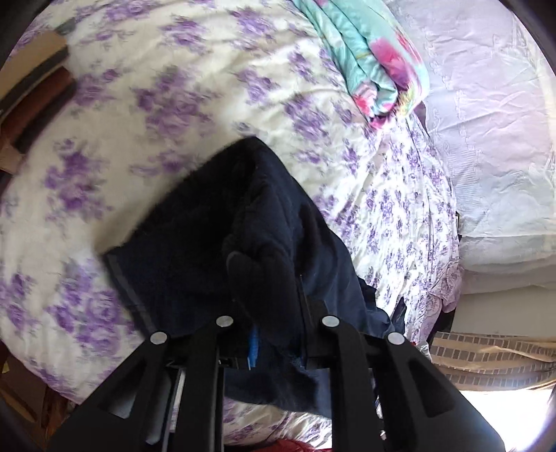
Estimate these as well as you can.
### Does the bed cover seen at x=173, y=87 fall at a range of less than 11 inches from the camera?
Yes

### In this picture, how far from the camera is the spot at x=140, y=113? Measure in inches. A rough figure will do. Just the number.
5

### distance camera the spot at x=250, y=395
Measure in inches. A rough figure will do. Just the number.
6

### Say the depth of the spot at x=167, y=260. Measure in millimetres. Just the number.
117

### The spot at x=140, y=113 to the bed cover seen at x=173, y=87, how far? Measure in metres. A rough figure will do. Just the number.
0.04

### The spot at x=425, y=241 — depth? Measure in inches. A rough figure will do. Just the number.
24

